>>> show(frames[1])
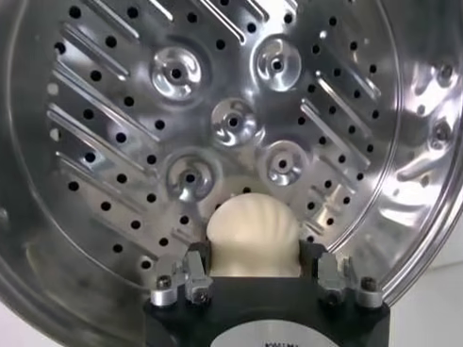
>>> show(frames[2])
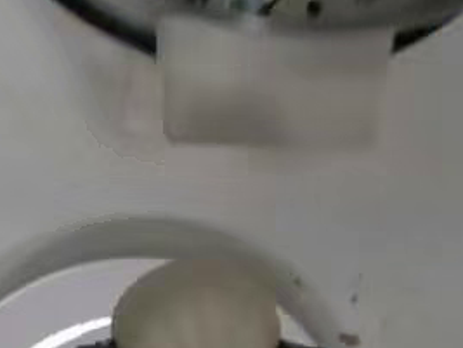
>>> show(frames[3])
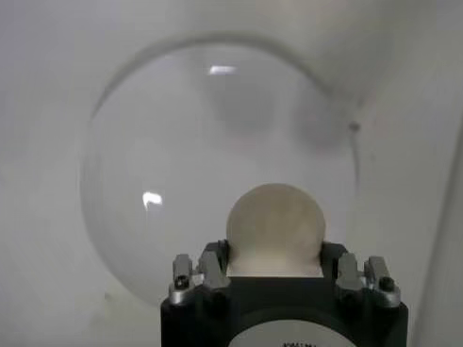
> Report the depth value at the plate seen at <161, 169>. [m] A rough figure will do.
0.35 metres.
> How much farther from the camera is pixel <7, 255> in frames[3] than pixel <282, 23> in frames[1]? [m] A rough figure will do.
0.15 metres.
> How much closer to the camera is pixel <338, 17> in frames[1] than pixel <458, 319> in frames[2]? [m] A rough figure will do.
0.21 metres.
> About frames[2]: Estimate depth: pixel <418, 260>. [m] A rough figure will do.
0.43 metres.
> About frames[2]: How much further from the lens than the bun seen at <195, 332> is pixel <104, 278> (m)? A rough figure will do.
0.14 metres.
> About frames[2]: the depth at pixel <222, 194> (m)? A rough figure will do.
0.40 metres.
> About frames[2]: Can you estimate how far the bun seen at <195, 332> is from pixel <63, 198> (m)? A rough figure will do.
0.19 metres.
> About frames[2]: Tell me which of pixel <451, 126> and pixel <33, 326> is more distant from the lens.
Pixel <451, 126>.
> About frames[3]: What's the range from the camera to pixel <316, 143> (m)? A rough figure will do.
0.35 metres.
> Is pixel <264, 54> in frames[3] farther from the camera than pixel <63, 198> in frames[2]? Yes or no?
No.
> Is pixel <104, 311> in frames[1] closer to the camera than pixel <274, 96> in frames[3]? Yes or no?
Yes.
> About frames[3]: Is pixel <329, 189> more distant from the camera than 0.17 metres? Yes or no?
Yes.
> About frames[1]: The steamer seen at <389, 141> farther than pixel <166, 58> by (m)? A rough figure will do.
0.05 metres.
